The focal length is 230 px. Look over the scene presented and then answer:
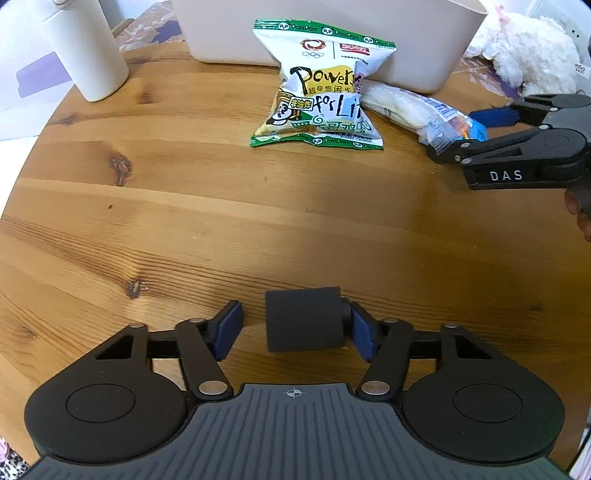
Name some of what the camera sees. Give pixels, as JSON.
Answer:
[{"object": "wooden table", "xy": [166, 221]}, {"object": "dark grey block", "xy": [303, 319]}]

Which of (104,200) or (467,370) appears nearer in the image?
(467,370)

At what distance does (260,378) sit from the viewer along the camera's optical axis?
0.410 feet

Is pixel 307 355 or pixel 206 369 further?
pixel 307 355

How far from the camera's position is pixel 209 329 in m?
0.094

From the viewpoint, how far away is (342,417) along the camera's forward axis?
5.0cm

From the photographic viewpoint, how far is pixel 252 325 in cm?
13.2

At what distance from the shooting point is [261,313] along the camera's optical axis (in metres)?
0.133

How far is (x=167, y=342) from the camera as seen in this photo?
8.1 cm

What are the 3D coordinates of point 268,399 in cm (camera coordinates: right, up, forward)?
(-0.8, -4.5, 5.7)

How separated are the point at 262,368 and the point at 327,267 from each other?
0.075m

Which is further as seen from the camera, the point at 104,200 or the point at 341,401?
the point at 104,200

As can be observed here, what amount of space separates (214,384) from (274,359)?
7.3cm

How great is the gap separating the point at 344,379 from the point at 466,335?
81mm

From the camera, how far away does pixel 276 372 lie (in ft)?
0.414

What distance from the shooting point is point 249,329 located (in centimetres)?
13.2

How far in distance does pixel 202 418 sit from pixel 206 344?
4.1cm

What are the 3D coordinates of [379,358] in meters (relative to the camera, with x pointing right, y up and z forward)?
(0.031, -0.040, 0.071)
